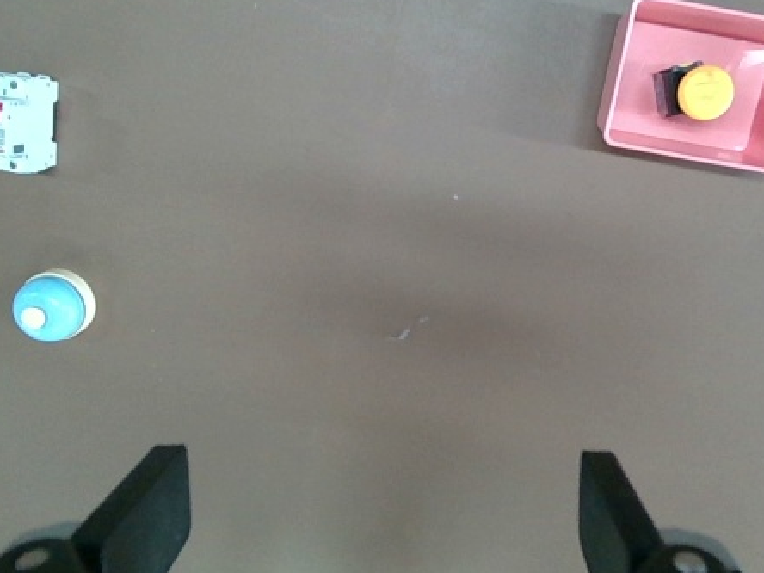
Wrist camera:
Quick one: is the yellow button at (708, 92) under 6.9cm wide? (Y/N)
Y
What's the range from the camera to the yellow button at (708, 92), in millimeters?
468mm
